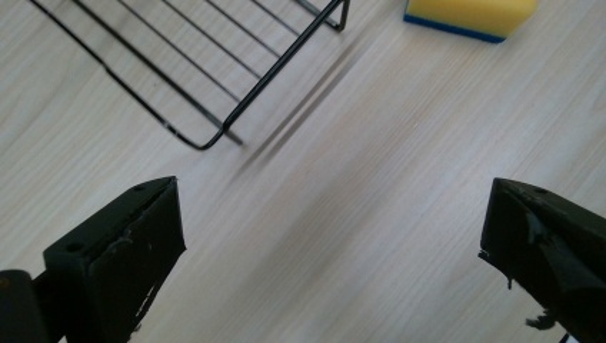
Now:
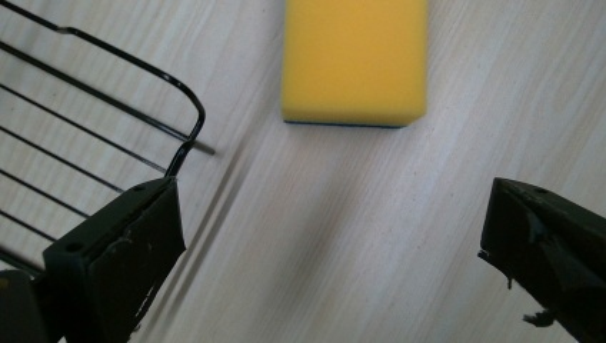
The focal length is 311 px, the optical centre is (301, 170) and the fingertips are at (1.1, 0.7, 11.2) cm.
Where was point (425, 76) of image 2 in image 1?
out of view
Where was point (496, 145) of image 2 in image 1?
[576, 79]
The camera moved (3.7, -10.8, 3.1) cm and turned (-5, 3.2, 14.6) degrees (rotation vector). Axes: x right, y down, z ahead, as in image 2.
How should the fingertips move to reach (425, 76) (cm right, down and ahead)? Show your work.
In image 1: out of view, so can't triangulate
Depth by eye ≈ 14.7 cm
Right of the camera = (x - centre x) × depth / focal length = (425 - 301) × 14.7 / 311 = 5.9 cm
Down from the camera = (y - centre y) × depth / focal length = (76 - 170) × 14.7 / 311 = -4.4 cm
From the fingertips = (right, down, depth) - fingertips = (5.9, -4.4, 14.7) - (1.1, 0.7, 11.2) = (4.8, -5.1, 3.5) cm
Between the fingers? no
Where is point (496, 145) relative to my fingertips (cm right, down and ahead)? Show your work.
In image 1: (576, 79)
Lens distortion: small
With the camera's turn undone = (576, 79) rotated by (5, -3.2, -14.6) degrees = (522, -11)
Parallax in y = -11 - 145 = -156 px
Pixels from centre = -11 - 170 = -181 px
Depth = (focal length × move down - pixels from centre × move ahead) / parallax = (311 × (-10.8) - (-181) × 3.1) / (-156) = (-3358.8 - (-561.1)) / (-156) = -2797.7 / (-156) = 17.9 cm
Right of the camera ≈ 11.4 cm
Down from the camera ≈ -1.5 cm
From the fingertips = (right, down, depth) - fingertips = (11.4, -1.5, 17.9) - (1.1, 0.7, 11.2) = (10.3, -2.2, 6.7) cm
Between the fingers? no
